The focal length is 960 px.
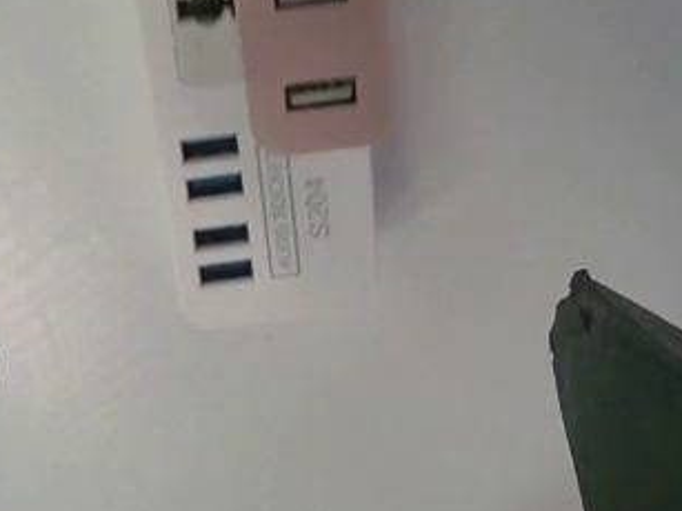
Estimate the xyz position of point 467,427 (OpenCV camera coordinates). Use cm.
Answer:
(3.7, 5.1, 29.5)

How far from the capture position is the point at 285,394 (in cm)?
28.0

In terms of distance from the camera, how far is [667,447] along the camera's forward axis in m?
0.110

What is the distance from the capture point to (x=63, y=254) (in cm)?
25.1

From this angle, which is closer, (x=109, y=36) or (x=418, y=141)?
(x=109, y=36)

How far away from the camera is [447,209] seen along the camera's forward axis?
0.263m

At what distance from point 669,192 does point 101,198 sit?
0.156 m

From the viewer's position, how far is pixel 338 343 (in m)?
0.276

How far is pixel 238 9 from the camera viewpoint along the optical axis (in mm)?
158

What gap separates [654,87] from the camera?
25.7 cm

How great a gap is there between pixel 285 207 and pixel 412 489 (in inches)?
4.74

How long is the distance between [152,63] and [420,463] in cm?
15.5

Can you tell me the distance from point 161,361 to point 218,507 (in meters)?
0.054

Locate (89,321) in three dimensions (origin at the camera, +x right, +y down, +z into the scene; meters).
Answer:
(-0.069, 0.018, 0.260)

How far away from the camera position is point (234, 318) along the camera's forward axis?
0.233m

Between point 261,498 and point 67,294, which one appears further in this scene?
point 261,498

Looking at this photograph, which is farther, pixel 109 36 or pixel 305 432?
pixel 305 432

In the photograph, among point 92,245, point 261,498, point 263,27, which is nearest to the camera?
point 263,27

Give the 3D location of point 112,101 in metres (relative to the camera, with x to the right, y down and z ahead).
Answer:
(-0.058, -0.039, 0.235)

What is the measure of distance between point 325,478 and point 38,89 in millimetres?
143

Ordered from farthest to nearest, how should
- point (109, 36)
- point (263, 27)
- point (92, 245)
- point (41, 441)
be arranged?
point (41, 441) > point (92, 245) > point (109, 36) > point (263, 27)

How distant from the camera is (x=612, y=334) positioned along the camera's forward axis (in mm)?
126

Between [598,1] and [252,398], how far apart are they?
0.144 meters
